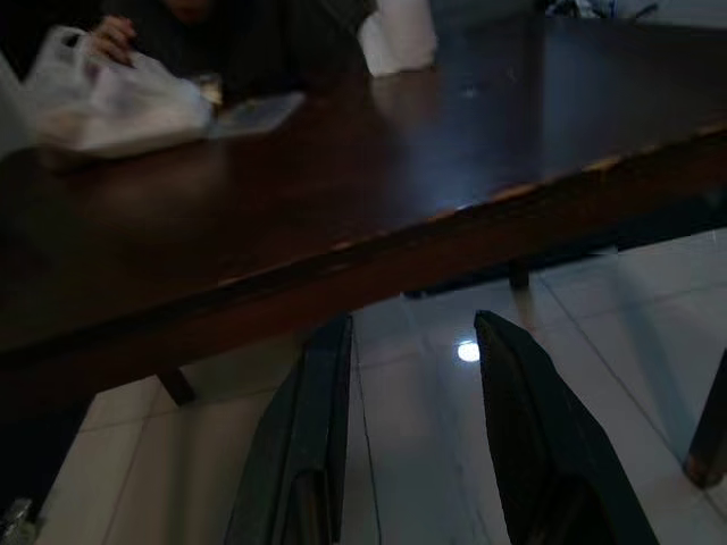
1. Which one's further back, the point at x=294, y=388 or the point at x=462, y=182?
the point at x=462, y=182
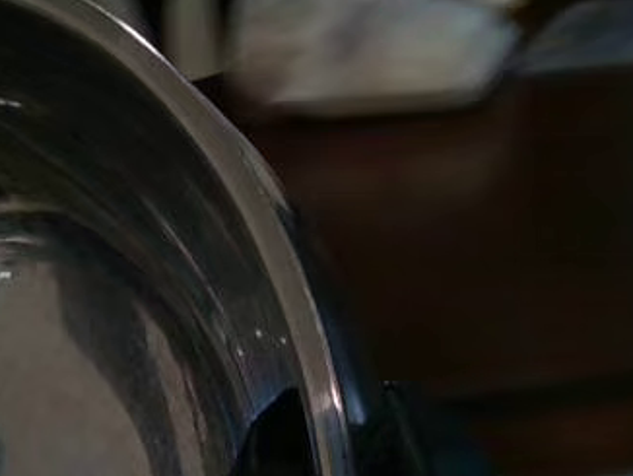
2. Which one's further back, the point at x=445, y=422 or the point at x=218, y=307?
the point at x=218, y=307
